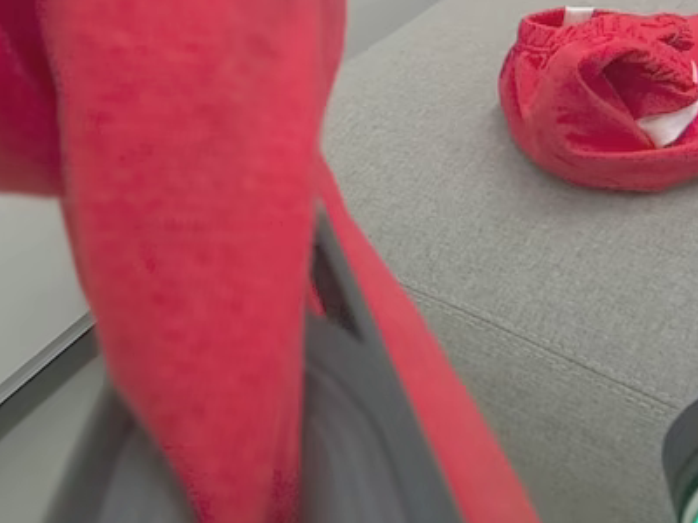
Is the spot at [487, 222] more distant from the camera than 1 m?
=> No.
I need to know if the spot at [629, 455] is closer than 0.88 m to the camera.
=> Yes.
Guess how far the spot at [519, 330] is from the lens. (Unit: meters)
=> Approximately 0.464 m.
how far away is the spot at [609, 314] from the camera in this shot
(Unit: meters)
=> Close to 0.451 m.
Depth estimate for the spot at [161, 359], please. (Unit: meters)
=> It's 0.071 m away.
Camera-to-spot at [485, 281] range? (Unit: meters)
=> The depth is 0.483 m.
